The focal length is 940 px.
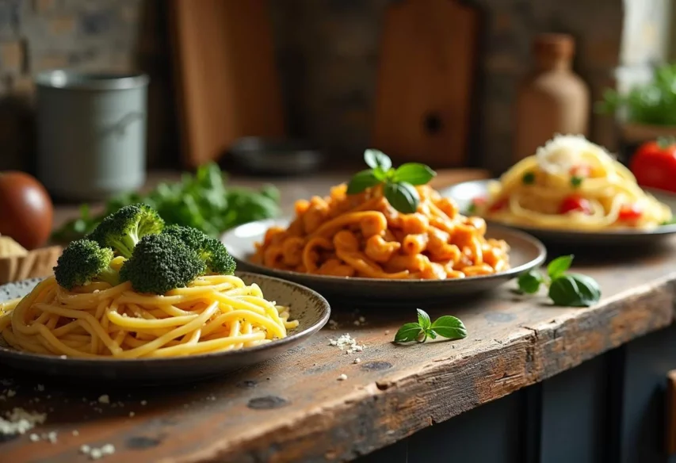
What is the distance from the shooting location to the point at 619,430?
196cm

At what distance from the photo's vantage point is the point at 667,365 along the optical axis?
209 centimetres

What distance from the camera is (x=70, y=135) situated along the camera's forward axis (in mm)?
2951

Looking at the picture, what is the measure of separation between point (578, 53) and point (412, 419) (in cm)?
231

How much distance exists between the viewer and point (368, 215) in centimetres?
167

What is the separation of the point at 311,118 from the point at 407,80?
25.5 inches

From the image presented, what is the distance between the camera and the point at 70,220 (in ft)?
8.28

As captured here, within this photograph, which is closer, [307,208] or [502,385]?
[502,385]

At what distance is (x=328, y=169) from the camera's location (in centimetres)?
375

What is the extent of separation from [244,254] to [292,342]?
67cm

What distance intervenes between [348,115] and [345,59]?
0.24 meters

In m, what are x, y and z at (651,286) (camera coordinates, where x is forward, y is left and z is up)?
(1.91, -0.64, -0.11)

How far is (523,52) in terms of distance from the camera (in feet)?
11.5

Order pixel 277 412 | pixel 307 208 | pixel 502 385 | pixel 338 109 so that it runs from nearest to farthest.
pixel 277 412 < pixel 502 385 < pixel 307 208 < pixel 338 109

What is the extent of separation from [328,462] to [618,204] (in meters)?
1.22

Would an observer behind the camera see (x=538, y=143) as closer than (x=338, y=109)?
Yes

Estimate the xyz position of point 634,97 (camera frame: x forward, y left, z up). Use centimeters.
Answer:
(312, -99, 45)

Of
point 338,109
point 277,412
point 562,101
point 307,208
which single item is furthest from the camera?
point 338,109

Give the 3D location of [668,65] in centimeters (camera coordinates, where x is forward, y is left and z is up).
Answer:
(349, -123, 62)

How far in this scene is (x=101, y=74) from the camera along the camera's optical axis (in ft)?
10.7

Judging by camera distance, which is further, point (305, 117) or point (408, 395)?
point (305, 117)

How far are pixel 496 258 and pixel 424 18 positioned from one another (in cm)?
211

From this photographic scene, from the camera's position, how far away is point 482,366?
147 cm
